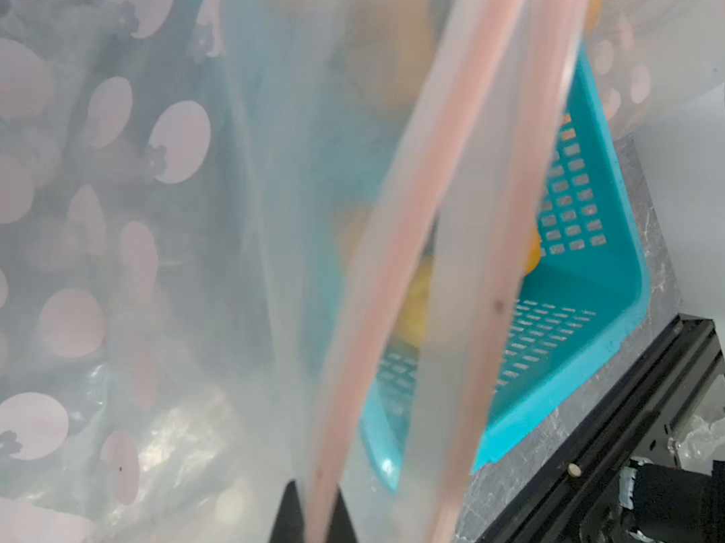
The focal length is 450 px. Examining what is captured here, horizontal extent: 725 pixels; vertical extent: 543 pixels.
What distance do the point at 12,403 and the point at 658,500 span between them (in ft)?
1.655

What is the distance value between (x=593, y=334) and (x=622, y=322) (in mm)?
30

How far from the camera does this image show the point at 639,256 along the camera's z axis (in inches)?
13.26

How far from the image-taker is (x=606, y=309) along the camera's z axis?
0.328m

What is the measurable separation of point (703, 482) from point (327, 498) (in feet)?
1.549

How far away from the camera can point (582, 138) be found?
0.337 meters

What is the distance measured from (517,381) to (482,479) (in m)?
0.139

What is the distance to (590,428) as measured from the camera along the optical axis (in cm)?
46.7

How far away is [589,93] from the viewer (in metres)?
0.326

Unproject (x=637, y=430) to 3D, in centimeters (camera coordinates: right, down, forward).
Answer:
(27.7, 15.2, 50.8)

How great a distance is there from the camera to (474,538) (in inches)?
13.99

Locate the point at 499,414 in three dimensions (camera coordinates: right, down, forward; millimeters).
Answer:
(66, 66, 236)

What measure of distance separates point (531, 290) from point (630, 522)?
254mm

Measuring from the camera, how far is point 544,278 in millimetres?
364

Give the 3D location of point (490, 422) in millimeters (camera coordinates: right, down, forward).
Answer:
(60, 68, 232)

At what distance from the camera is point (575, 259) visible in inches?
14.02

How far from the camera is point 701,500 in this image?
1.381 feet

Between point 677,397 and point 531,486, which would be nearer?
point 531,486

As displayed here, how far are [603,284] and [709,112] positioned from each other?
40.5 cm
